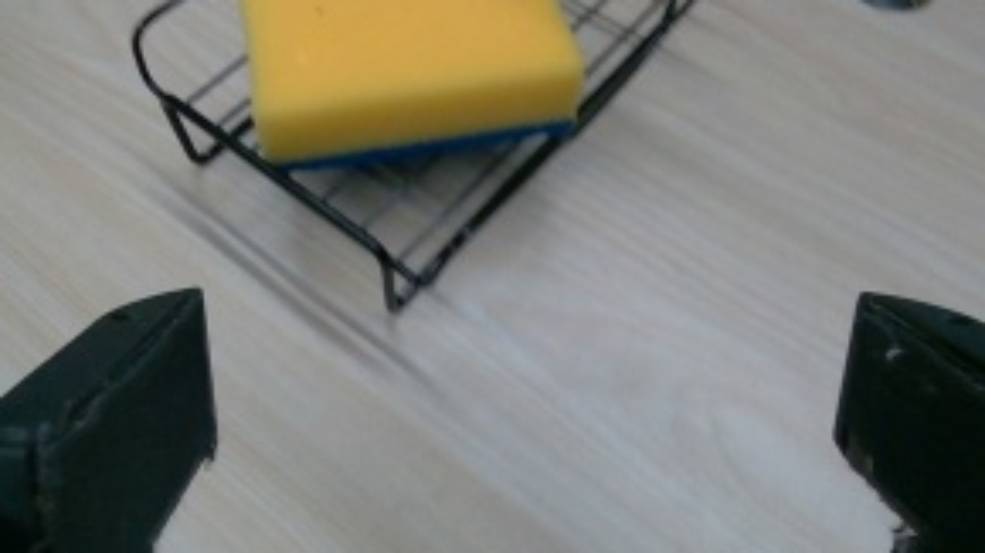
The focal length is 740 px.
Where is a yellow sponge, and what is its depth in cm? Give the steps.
Pixel: (412, 45)
Endpoints: (252, 69), (573, 34)
Size in the image = √((573 - 252)² + (69 - 34)²) = 323 px
True size ≈ 10.7 cm
Depth = focal length · true size / size in the image = 740 · 10.7 / 323 = 24.5 cm
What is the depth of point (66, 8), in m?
0.342
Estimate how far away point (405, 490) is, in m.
0.240
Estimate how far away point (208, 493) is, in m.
0.237
